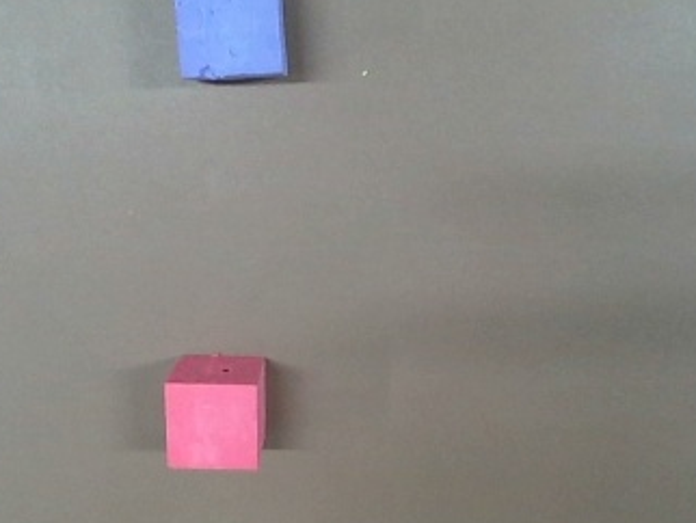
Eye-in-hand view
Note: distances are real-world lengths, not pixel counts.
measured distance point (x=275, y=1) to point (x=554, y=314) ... 0.283 m
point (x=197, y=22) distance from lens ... 0.493 m
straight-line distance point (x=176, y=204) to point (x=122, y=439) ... 0.178 m
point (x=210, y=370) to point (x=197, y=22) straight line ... 0.224 m
